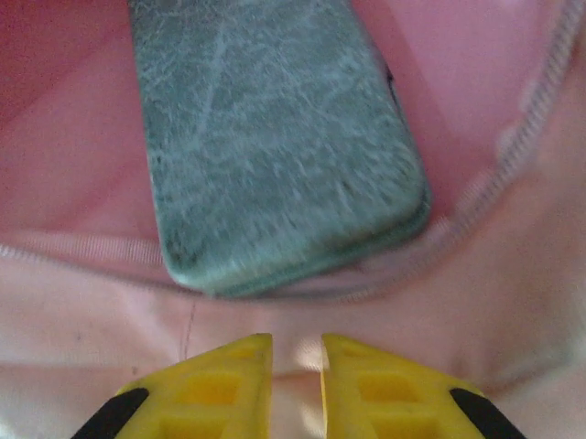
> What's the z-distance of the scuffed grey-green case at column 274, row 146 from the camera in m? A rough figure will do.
About 0.09 m
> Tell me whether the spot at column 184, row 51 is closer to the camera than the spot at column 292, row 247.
No
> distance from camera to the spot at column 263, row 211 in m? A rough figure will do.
About 0.09 m
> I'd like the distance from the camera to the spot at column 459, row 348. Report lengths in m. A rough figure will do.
About 0.10 m
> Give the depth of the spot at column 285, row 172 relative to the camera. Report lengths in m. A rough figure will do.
About 0.09 m
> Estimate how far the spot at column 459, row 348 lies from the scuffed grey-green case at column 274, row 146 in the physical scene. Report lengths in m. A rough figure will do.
About 0.07 m
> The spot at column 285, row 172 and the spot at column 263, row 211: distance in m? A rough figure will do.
About 0.01 m
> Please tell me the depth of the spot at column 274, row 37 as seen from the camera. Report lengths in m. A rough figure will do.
About 0.10 m
